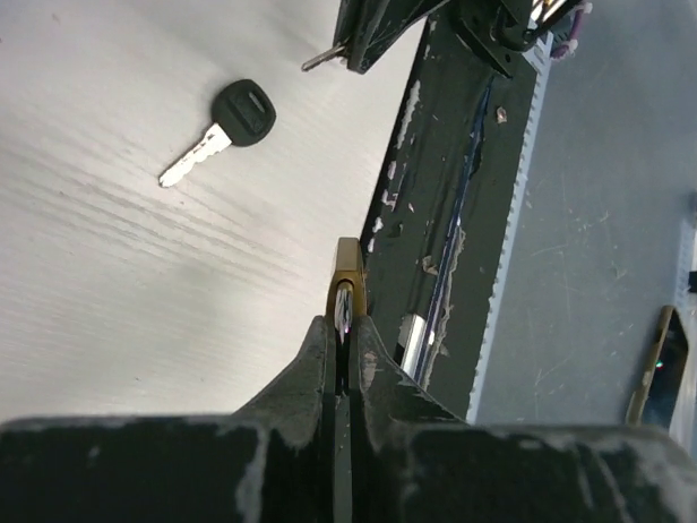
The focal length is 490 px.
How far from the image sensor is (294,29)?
240 millimetres

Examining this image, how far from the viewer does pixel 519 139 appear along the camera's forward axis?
0.36 meters

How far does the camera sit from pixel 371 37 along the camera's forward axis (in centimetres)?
19.1

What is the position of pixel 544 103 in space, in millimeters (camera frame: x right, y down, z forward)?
(157, -126, 387)

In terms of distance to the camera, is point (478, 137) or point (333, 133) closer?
point (333, 133)

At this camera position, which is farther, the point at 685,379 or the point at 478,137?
the point at 685,379

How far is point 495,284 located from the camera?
1.107 ft

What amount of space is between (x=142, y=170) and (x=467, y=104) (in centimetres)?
21.8

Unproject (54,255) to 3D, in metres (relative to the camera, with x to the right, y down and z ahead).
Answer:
(-0.104, -0.002, 0.173)

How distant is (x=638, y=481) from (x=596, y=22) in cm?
52.7

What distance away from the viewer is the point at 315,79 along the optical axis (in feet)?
0.81

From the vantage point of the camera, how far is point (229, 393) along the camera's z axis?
0.704 feet

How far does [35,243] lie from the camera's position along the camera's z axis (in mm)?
170

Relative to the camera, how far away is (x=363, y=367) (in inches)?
3.92

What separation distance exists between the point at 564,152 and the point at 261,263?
0.30m

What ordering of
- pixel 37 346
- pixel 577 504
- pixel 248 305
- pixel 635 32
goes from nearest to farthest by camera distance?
pixel 577 504
pixel 37 346
pixel 248 305
pixel 635 32

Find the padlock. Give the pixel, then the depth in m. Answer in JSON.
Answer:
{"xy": [350, 277], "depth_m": 0.152}

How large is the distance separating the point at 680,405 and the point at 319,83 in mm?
564
